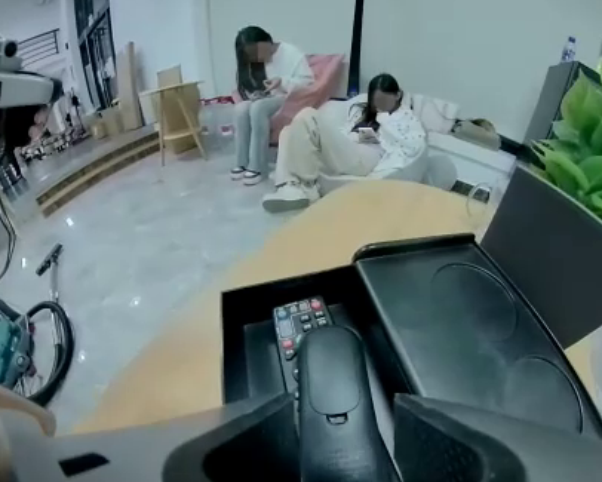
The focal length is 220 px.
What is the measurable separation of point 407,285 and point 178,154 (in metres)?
2.95

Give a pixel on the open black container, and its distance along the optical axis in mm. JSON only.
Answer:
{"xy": [251, 334], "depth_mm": 211}

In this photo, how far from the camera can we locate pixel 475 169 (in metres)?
1.36

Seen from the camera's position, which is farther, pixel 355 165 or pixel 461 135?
pixel 461 135

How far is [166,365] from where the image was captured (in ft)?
0.63

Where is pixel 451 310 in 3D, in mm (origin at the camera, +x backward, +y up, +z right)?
(-140, -50, 113)

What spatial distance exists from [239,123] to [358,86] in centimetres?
106.1

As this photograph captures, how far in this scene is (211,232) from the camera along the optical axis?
3.937ft

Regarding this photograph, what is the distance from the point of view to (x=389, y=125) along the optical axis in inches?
48.15

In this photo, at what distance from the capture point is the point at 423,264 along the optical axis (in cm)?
17.8

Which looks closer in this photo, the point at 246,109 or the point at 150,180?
the point at 246,109

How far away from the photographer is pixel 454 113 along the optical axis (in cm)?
132.8

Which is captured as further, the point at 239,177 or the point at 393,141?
the point at 239,177

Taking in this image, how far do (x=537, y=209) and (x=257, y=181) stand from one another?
161.8 centimetres

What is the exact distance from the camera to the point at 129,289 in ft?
2.98

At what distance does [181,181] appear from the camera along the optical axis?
5.948 feet

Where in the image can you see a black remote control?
(341, 451)

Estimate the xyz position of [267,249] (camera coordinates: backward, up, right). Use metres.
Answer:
(-0.319, -0.012, -0.047)

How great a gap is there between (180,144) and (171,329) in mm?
2882
